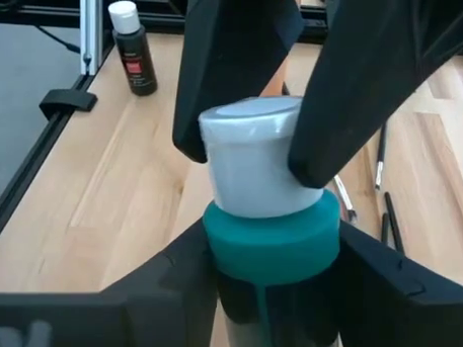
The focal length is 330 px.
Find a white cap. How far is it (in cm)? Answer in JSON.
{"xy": [124, 15], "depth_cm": 32.5}
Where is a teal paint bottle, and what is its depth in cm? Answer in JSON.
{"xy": [271, 221], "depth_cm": 7.6}
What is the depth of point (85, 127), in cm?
36.2
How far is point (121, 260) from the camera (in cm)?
27.3
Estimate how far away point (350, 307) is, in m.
0.079
